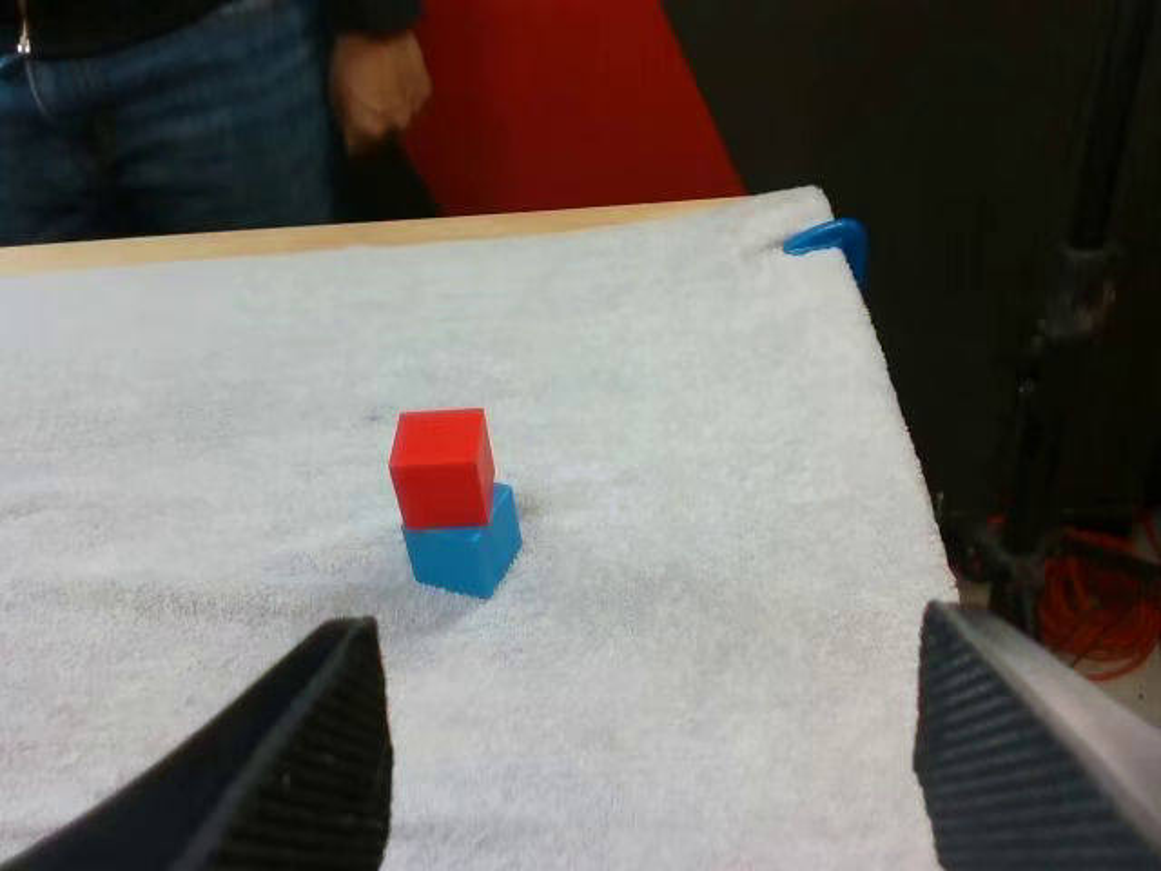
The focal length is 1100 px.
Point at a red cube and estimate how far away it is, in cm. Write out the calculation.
Pixel: (441, 452)
Opposite edges: (438, 410), (445, 526)
Apparent size = sqrt((445 - 438)^2 + (526 - 410)^2) = 116 px
Real size ≈ 5.3 cm
Distance from the camera = focal length * real size / apparent size = 1100 * 5.3 / 116 = 50.3 cm
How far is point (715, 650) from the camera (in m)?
0.490
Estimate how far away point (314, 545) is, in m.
0.555
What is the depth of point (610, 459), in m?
0.590
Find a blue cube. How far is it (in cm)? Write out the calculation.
Pixel: (465, 561)
Opposite edges: (416, 578), (517, 528)
Apparent size = sqrt((517 - 416)^2 + (578 - 528)^2) = 113 px
Real size ≈ 5.3 cm
Distance from the camera = focal length * real size / apparent size = 1100 * 5.3 / 113 = 51.6 cm
